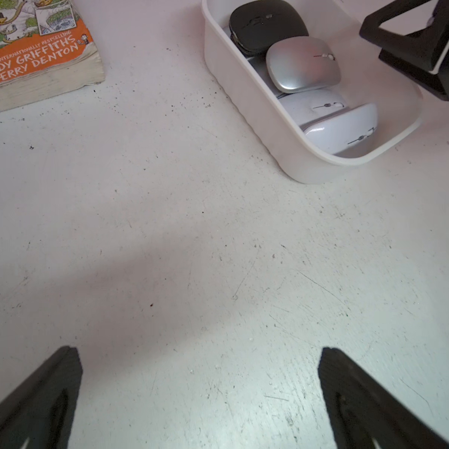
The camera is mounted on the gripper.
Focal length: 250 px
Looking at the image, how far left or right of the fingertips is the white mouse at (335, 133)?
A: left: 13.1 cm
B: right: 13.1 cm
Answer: B
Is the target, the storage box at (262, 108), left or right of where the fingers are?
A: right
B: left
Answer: A
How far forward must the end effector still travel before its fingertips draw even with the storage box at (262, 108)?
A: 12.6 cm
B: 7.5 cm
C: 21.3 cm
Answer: C
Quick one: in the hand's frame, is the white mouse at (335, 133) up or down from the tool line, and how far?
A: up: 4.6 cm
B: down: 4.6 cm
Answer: A
